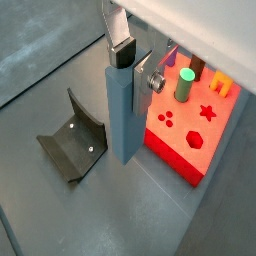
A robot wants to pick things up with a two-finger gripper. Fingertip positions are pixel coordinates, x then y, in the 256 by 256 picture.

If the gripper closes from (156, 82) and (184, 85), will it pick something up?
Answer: No

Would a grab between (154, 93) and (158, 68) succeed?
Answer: No

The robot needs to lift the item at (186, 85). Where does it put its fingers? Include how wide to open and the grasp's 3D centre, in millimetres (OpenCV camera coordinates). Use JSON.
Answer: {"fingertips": [[171, 83], [194, 93]], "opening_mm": 54, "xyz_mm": [135, -69, 360]}

